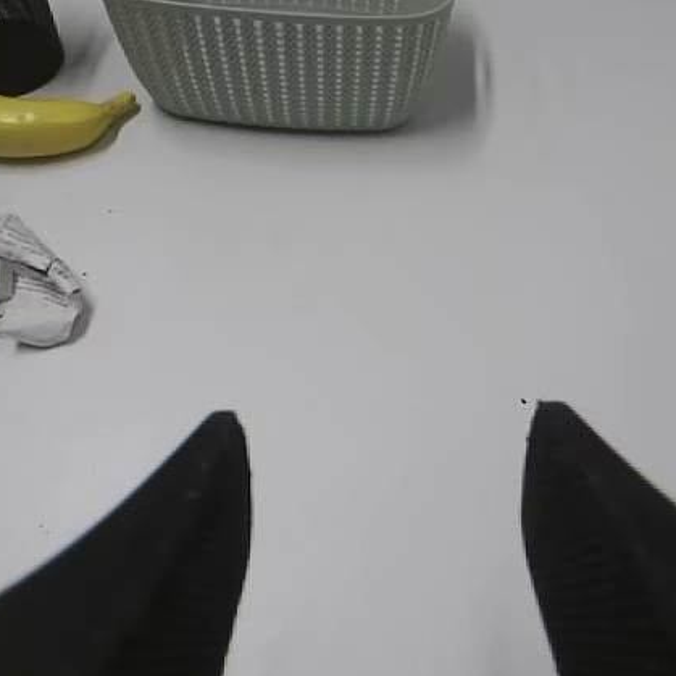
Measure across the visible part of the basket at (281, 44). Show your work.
Actual size ≈ 18.2 cm
Edges: (118, 39), (441, 39)
Size in pixels = 441 - 118 = 323 px
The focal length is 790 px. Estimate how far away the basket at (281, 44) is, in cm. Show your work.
Depth = focal length · actual size / size in pixels = 790 · 18.2 / 323 = 44.5 cm
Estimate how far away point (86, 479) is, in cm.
34.7
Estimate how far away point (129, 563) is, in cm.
7.8
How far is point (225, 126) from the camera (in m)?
0.49
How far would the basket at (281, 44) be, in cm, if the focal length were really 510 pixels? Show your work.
Depth = focal length · actual size / size in pixels = 510 · 18.2 / 323 = 28.7 cm
